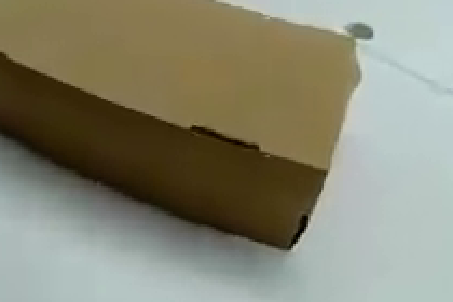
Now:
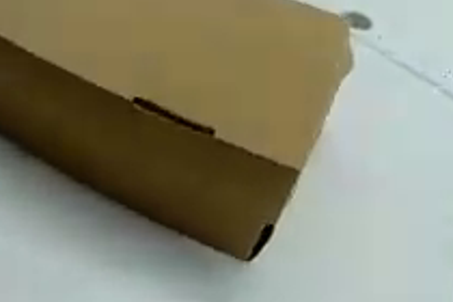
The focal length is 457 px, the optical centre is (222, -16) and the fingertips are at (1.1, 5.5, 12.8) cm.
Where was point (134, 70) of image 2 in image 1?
[183, 102]
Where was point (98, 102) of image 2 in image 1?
[147, 129]
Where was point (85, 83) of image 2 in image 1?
[142, 116]
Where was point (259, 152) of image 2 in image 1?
[297, 159]
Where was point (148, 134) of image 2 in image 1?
[194, 152]
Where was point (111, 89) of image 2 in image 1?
[167, 120]
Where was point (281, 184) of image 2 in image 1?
[312, 183]
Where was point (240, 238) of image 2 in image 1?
[280, 230]
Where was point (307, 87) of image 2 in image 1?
[325, 101]
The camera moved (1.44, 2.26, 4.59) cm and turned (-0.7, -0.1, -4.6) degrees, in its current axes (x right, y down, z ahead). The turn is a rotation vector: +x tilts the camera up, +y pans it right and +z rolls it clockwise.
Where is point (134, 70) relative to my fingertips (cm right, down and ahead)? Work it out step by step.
In image 1: (183, 102)
Lens distortion: small
Without the rotation = (183, 102) rotated by (0.7, 0.1, 4.6) degrees = (175, 93)
Disparity in x = 175 - 134 = 41 px
Pixels from centre = 175 - 222 = -47 px
Depth = (focal length · move right - pixels from centre · move ahead) / disparity = (457 · 1.44 - (-47) · 4.59) / 41 = (658.08 - (-215.73)) / 41 = 873.81 / 41 = 21.3 cm
Right of the camera = (x - centre x) · depth / focal length = (134 - 222) · 21.3 / 457 = -4.1 cm
Down from the camera = (y - centre y) · depth / focal length = (70 - (-16)) · 21.3 / 457 = 4.0 cm
From the fingertips = (right, down, depth) - fingertips = (-4.1, 4.0, 21.3) - (1.1, 5.5, 12.8) = (-5.2, -1.5, 8.5) cm
Between the fingers? no
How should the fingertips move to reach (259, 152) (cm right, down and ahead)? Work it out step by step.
In image 1: (297, 159)
Lens distortion: too large to triangulate
Depth ≈ 18.5 cm
Right of the camera ≈ 1.6 cm
Down from the camera ≈ 7.2 cm
From the fingertips = (right, down, depth) - fingertips = (1.6, 7.2, 18.5) - (1.1, 5.5, 12.8) = (0.5, 1.7, 5.7) cm
Between the fingers? no
